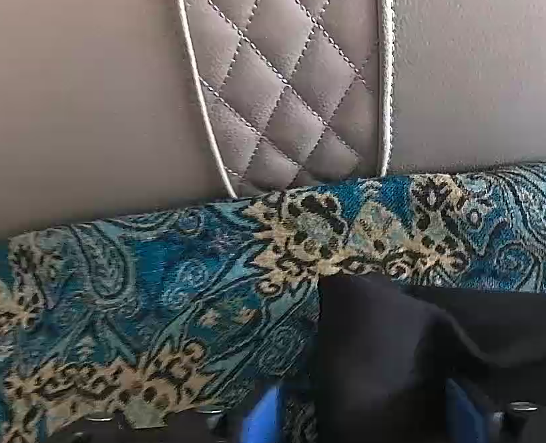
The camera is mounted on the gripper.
the spot at pixel (87, 111)-the spot at pixel (525, 347) closer to camera	the spot at pixel (525, 347)
nearer to lens (the spot at pixel (35, 263) / the spot at pixel (372, 236))	the spot at pixel (372, 236)
closer: the spot at pixel (484, 412) or the spot at pixel (140, 103)	the spot at pixel (484, 412)
distance from camera to the spot at pixel (113, 7)	19 centimeters
